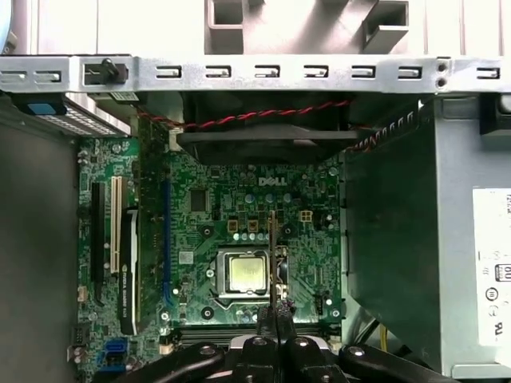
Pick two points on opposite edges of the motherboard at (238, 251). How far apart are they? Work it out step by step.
Real span: about 24.4 cm
Endpoints: (78, 251), (340, 251)
Span in the image = 340 - 78 = 262 px
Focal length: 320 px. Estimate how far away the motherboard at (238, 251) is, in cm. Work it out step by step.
Distance = focal length * real span / span in the image = 320 * 24.4 / 262 = 29.8 cm
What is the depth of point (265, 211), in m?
0.298
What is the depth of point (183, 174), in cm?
29.8
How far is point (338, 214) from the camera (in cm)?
30.0
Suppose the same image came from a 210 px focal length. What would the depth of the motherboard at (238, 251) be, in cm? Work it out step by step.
Distance = focal length * real span / span in the image = 210 * 24.4 / 262 = 19.6 cm
